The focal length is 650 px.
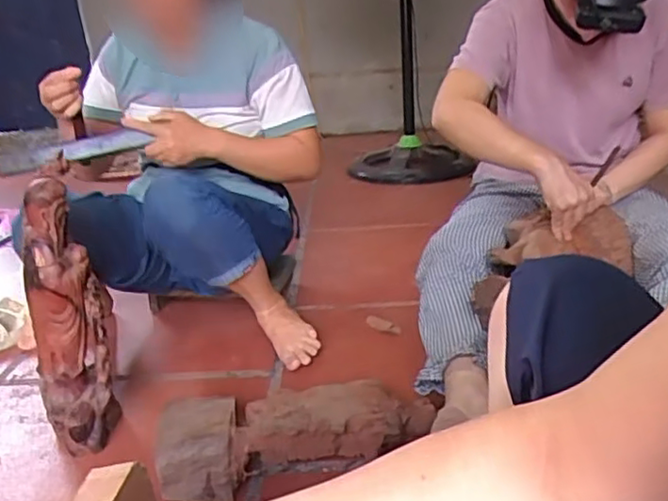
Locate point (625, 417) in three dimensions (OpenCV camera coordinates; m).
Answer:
(0.129, 0.074, 0.286)

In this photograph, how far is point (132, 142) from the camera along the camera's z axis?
1123 millimetres

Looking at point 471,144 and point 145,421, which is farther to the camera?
point 471,144

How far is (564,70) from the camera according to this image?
4.031 feet

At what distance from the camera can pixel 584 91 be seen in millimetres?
1250

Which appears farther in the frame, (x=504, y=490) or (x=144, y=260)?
(x=144, y=260)

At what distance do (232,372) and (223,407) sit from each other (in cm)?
29.0

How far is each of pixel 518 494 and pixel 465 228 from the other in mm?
966

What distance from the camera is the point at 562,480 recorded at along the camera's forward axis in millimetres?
324

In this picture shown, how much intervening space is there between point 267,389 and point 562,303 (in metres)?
0.80

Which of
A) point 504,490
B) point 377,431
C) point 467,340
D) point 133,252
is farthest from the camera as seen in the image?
point 133,252

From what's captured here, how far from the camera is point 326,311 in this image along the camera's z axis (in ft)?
4.51

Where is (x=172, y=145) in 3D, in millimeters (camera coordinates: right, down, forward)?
(-283, -185, 1135)

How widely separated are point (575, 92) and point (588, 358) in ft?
3.11

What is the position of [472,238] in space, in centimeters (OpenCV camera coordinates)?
(26.6, -2.3, 124.0)

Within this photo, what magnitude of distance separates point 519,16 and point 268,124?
527 millimetres

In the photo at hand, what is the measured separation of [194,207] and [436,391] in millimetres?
486

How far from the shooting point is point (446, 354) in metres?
1.02

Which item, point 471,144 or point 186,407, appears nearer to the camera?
point 186,407

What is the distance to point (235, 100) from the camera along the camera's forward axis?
4.063 feet

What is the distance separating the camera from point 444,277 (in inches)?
45.41

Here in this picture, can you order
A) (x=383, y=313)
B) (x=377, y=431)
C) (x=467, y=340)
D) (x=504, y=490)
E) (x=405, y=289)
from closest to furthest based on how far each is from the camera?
(x=504, y=490) → (x=377, y=431) → (x=467, y=340) → (x=383, y=313) → (x=405, y=289)

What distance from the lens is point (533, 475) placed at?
329mm
